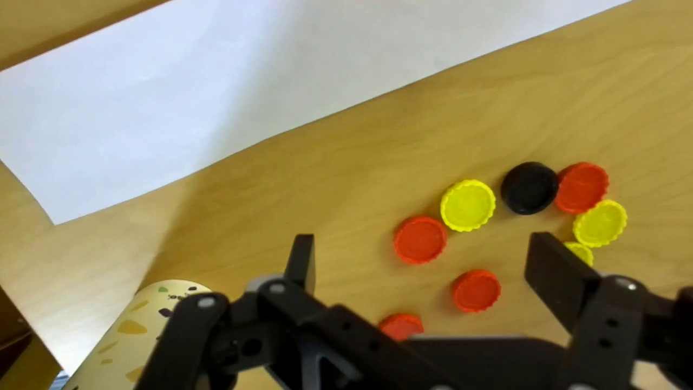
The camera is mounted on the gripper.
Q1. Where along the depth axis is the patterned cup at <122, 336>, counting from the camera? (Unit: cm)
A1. around 19.4 cm

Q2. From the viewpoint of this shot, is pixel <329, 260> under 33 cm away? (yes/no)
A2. yes

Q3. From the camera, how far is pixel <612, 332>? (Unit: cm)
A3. around 8.6 cm

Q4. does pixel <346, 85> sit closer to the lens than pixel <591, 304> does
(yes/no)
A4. no

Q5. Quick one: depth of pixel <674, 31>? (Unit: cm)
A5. around 20.4 cm

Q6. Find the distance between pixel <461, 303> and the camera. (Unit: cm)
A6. around 26.6 cm

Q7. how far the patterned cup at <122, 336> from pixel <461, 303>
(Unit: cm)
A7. around 20.0 cm

